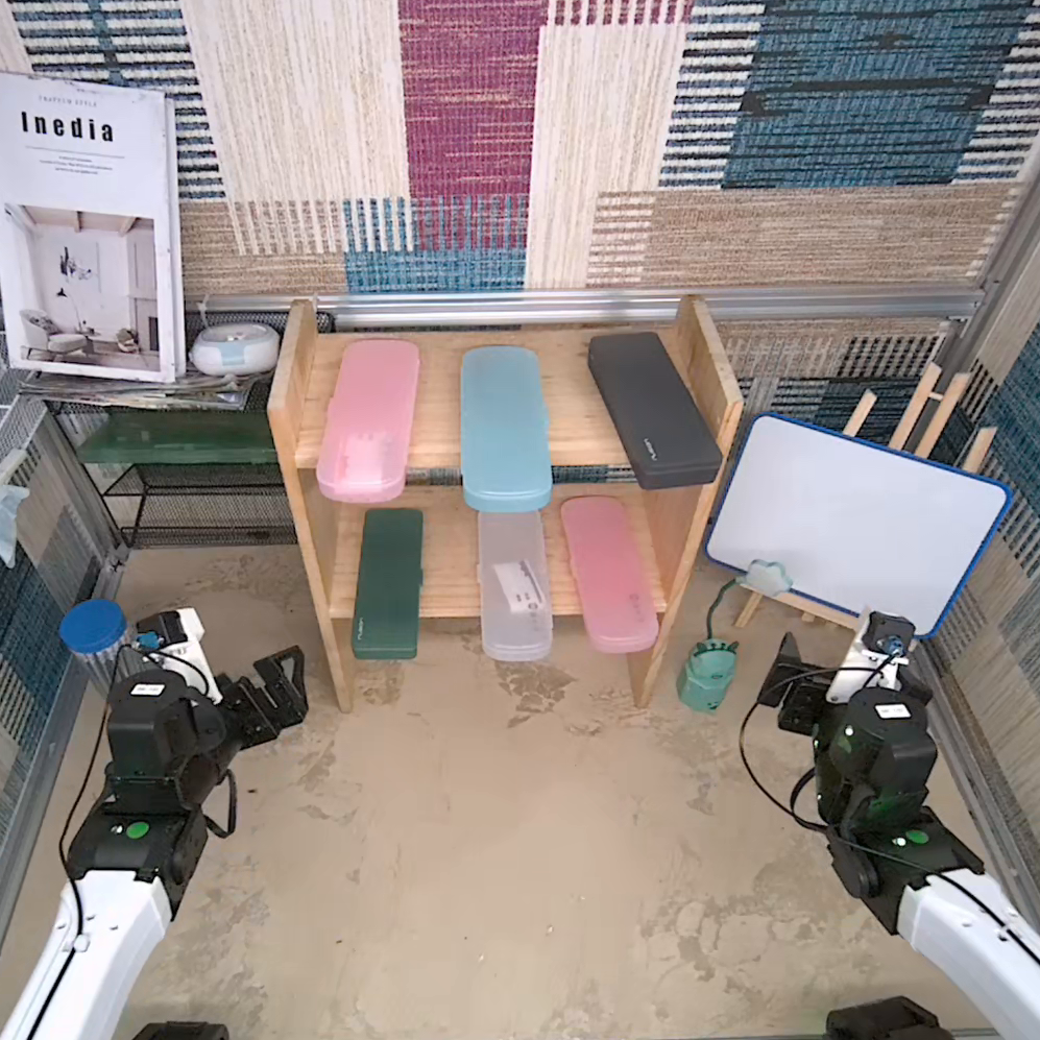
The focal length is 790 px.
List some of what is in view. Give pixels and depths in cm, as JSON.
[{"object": "black pencil case", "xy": [667, 441], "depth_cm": 66.8}, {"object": "black wire mesh rack", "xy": [151, 505], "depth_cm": 120.0}, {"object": "green tray on rack", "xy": [124, 435], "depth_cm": 101.5}]
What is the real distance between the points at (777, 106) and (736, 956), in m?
0.880
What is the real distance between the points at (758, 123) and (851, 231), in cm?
18.2
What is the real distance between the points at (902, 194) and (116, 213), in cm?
84.6
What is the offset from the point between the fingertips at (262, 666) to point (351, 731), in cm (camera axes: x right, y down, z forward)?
6.1, 9.9, 21.0
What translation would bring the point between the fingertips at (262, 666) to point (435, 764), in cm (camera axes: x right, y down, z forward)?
17.1, 13.6, 18.6
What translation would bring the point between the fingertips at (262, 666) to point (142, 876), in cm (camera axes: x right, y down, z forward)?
-1.6, 12.5, -26.4
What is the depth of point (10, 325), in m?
0.821
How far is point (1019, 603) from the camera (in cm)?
94.2
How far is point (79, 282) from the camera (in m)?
0.807
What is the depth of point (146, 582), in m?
1.205
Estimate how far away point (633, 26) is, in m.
0.747
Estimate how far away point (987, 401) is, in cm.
99.2
